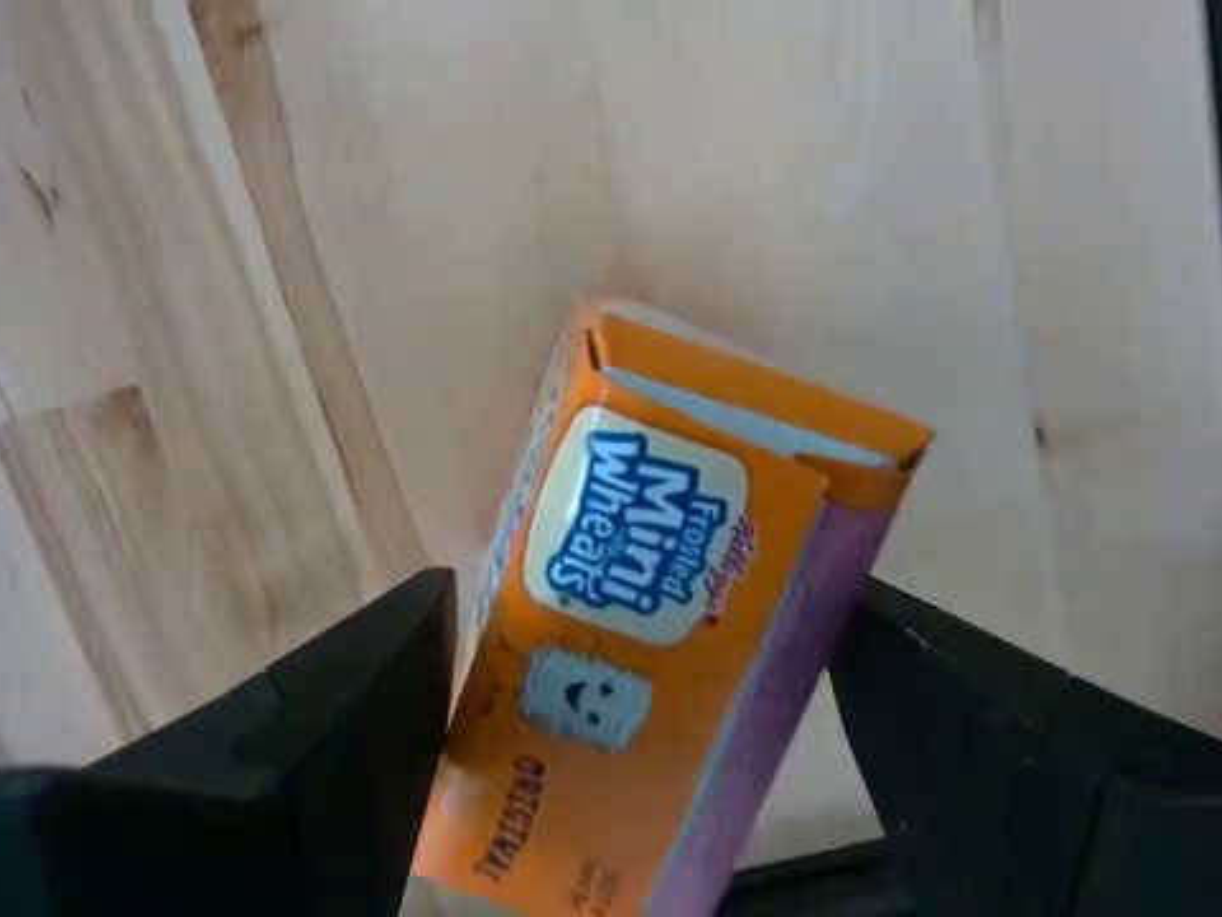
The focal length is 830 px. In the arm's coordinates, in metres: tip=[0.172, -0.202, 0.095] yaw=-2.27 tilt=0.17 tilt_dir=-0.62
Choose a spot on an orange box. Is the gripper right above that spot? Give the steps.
Orange box: at (714, 480)
Going straight down, the gripper lands at: (651, 608)
Gap right in the picture: about 0.005 m
Gap up in the picture: about 0.022 m
Picture right, in the arm's axes = (cos(yaw), sin(yaw)) = (cos(-2.27), sin(-2.27)) = (-0.644, -0.765)
Picture up, in the arm's axes = (-sin(yaw), cos(yaw)) = (0.765, -0.644)
Move = gap right * picture right + gap up * picture up = 0.005 * (-0.644, -0.765) + 0.022 * (0.765, -0.644) = (0.014, -0.018) m
Target = tip + move = (0.172, -0.202) + (0.014, -0.018) = (0.186, -0.220) m
Length of the move = sqrt(0.014^2 + (-0.018)^2) = 0.023 m
Lined up (within 0.02 m)? 0.023 >= 0.02, so no
